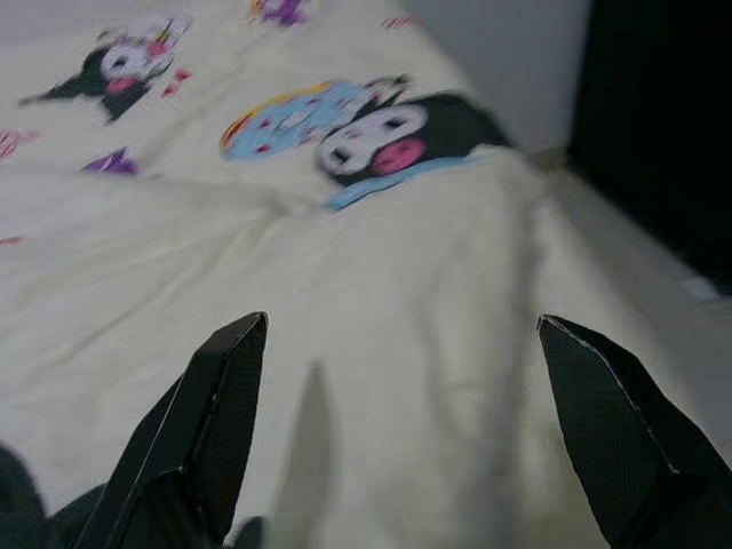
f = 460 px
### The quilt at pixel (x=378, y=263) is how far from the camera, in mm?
162 millimeters

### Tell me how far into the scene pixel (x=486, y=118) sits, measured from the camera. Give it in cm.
37.7 centimeters

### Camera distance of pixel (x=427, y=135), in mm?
380 millimeters

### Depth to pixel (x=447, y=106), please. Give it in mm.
406 millimeters

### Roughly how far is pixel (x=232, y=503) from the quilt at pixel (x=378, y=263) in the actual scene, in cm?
9.4 centimeters

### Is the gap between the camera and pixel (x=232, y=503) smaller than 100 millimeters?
yep

